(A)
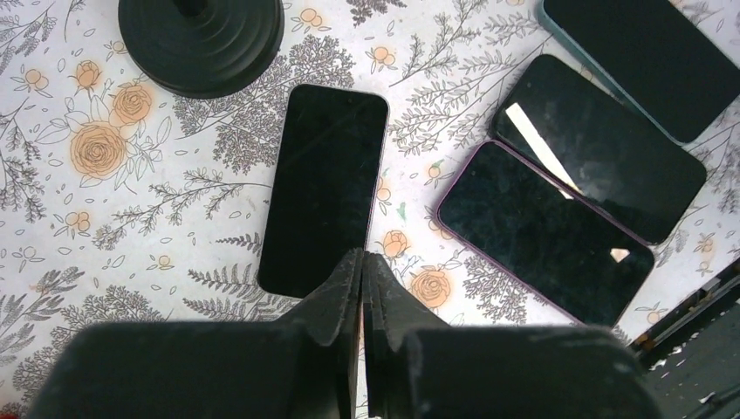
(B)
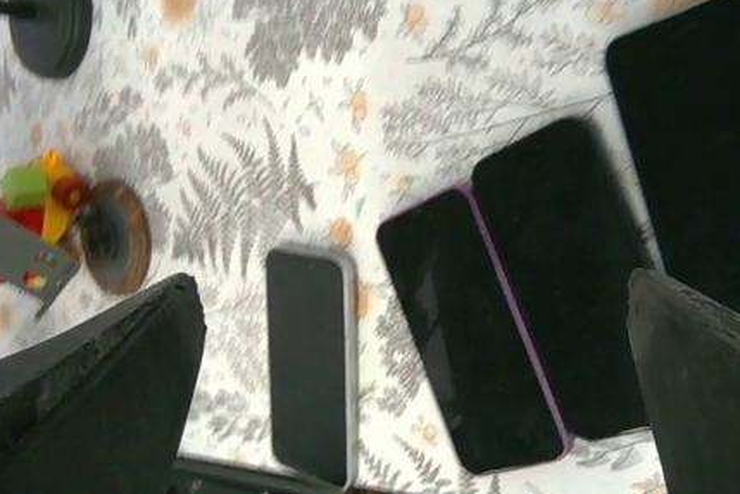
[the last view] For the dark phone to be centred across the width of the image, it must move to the left.
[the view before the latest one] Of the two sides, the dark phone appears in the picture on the right.
